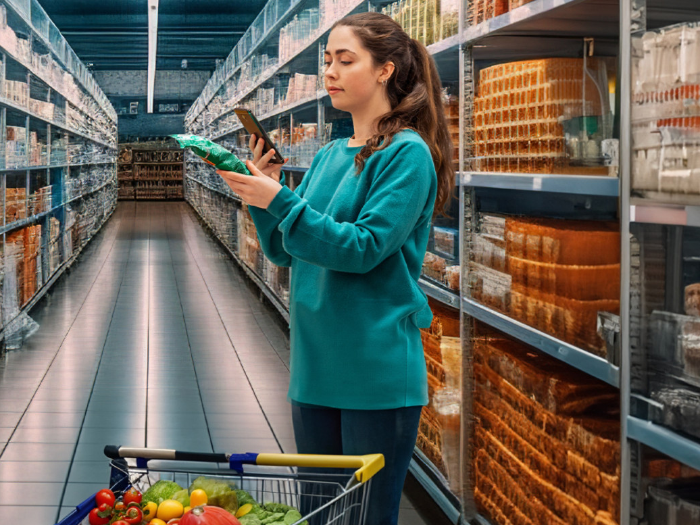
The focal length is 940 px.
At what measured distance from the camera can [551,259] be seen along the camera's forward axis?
2.78 metres

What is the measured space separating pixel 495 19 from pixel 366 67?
976 millimetres

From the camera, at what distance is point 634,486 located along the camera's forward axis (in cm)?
220

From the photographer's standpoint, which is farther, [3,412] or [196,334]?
[196,334]

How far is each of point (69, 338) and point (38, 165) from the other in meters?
2.05

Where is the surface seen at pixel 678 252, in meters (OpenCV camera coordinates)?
(0.76, -0.02, 2.24)

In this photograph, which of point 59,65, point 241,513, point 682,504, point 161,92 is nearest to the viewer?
point 241,513

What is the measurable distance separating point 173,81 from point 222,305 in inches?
988

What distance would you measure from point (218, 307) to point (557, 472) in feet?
23.9

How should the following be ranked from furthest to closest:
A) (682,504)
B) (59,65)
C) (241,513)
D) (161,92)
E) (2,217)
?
(161,92)
(59,65)
(2,217)
(682,504)
(241,513)

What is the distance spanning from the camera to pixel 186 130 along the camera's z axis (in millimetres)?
32873

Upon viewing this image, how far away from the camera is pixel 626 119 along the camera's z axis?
2.14m

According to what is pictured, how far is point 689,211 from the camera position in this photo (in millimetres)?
1882

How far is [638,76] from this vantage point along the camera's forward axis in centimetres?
210

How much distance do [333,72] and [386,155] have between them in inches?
11.3

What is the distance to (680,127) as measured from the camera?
1964 mm

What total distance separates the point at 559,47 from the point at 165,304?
6.99m

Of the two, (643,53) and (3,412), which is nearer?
(643,53)

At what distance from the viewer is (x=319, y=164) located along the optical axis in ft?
7.65

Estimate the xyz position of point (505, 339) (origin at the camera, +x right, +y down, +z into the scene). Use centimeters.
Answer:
(54, 27, 335)

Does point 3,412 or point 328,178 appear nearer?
point 328,178

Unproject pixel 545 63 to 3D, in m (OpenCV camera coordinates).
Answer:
(0.58, -0.60, 2.85)

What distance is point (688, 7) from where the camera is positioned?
2.34 m
